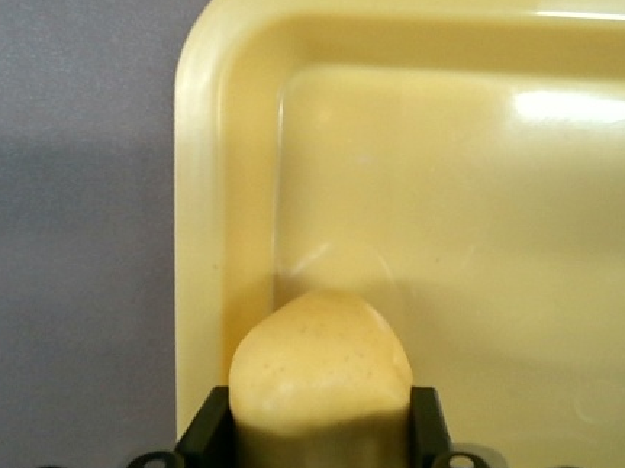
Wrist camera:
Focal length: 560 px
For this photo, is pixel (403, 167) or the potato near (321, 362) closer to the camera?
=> potato near (321, 362)
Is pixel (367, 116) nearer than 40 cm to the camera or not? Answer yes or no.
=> Yes.
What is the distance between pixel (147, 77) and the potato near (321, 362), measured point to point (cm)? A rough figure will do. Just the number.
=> 11
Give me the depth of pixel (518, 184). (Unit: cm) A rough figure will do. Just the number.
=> 18
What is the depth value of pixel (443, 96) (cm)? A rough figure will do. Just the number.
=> 18
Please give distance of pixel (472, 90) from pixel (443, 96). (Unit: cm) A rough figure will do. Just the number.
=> 1
